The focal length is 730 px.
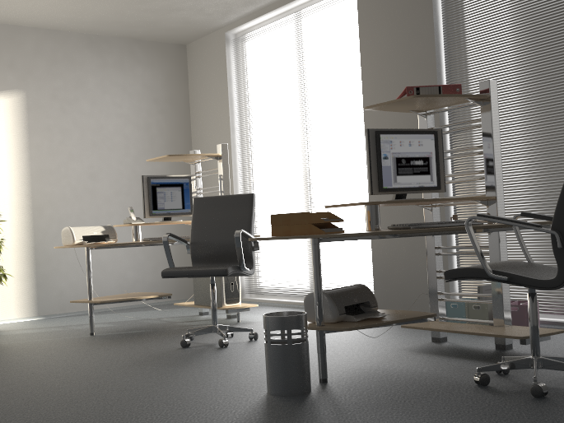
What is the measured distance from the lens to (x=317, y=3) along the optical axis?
22.5ft

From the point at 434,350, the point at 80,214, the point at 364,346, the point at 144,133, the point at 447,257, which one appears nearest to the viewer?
the point at 434,350

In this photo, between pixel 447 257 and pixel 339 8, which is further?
pixel 339 8

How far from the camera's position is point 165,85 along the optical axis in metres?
8.33

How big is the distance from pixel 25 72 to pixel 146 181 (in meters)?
2.08

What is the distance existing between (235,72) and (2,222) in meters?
2.92

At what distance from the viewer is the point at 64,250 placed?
746cm

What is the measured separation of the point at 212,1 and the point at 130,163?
6.72 feet

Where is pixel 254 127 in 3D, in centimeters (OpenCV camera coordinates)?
(-30, -91, 785)

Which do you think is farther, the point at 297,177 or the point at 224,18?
the point at 224,18

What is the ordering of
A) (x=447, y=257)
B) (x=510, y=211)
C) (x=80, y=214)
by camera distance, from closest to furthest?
(x=510, y=211)
(x=447, y=257)
(x=80, y=214)

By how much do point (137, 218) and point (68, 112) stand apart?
197cm

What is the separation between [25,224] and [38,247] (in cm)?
27

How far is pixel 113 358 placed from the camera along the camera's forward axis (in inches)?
182

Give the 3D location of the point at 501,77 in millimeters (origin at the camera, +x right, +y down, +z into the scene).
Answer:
(1560, -951, 5329)

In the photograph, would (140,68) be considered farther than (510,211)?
Yes

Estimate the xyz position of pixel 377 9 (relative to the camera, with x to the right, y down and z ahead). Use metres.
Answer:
(0.79, -1.68, 6.15)

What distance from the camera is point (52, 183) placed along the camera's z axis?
24.3 feet

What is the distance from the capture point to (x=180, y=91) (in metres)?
8.45

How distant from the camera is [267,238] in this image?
12.2 feet

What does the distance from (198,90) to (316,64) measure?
1983mm

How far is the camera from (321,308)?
11.8ft

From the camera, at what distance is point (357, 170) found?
6.48 metres
